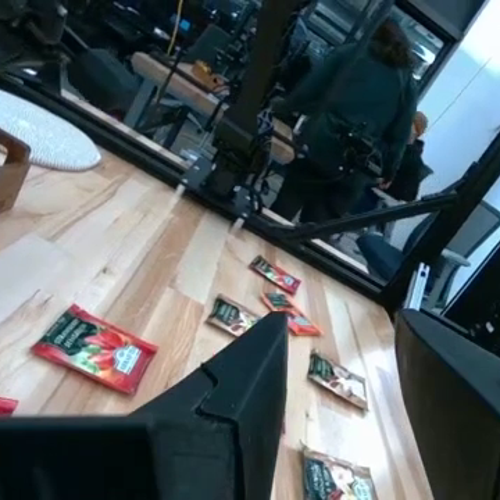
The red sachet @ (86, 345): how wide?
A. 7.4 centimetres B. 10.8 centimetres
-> A
